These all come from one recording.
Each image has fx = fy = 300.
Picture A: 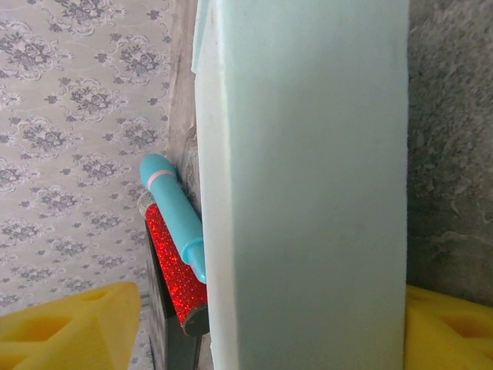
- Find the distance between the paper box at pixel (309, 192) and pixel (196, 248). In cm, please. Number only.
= 22.1
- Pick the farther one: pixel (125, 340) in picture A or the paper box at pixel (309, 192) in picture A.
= pixel (125, 340) in picture A
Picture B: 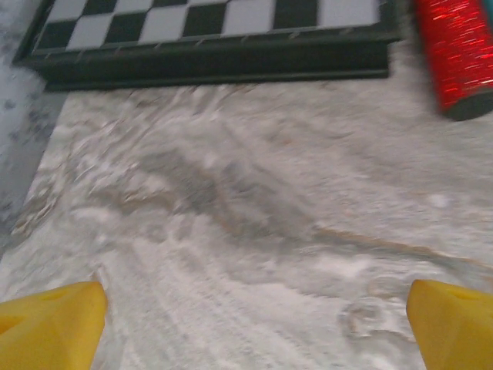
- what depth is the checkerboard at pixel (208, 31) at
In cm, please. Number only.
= 25.8
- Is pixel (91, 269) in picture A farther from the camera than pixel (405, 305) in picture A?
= Yes
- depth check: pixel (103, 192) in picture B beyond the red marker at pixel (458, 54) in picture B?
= Yes
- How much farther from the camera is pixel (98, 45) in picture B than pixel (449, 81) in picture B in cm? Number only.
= 7.2
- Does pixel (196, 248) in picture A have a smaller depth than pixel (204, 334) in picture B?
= No
